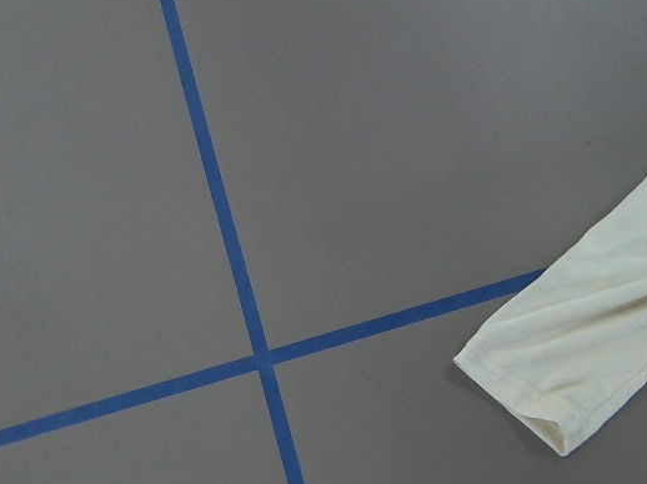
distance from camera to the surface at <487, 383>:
37.1 centimetres.
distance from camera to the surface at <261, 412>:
37.3 centimetres.
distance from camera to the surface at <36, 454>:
37.0 centimetres.
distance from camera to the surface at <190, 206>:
40.2 centimetres.
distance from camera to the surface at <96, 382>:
37.9 centimetres.
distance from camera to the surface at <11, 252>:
39.8 centimetres.
